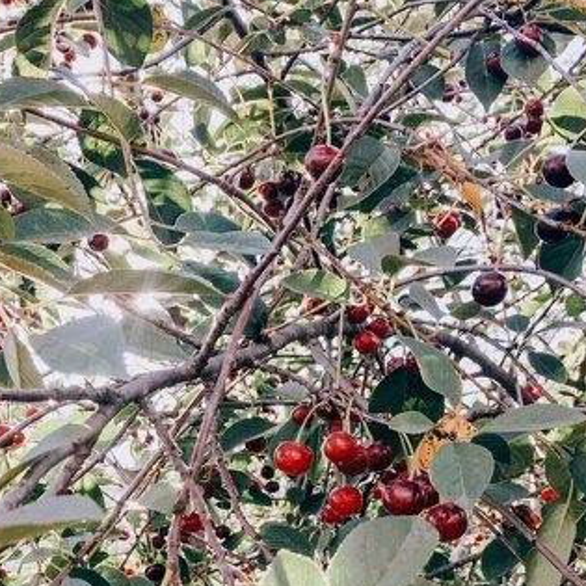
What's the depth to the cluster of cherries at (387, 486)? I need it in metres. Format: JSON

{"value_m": 0.531}

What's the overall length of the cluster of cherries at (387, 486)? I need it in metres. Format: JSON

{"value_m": 0.099}

